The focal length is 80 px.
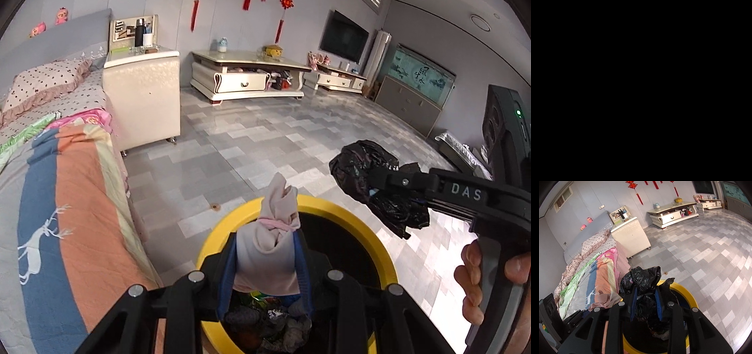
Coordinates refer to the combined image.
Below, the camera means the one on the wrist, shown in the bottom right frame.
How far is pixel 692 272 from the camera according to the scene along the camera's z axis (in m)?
0.794

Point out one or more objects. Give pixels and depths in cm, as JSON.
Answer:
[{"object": "crumpled black bag", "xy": [644, 279], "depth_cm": 11.3}]

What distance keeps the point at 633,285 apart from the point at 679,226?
6.259ft

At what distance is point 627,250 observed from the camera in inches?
51.02

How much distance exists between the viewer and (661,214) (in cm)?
149.9

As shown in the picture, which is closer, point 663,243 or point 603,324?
point 603,324

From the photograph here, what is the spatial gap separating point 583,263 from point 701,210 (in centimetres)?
388.2

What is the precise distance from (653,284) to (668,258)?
1.025 metres

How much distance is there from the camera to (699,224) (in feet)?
4.531

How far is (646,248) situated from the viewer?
4.525ft

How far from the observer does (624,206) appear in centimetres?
151.0

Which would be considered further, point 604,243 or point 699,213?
point 699,213

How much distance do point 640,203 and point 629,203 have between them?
0.294m

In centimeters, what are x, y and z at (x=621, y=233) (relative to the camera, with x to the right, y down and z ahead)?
(-37.1, -50.2, 110.3)

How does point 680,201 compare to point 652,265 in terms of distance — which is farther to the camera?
point 680,201

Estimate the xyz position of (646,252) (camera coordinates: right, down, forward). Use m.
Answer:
(0.010, -0.254, 1.376)

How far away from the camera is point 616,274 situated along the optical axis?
53.9 cm

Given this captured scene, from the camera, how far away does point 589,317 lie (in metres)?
0.051
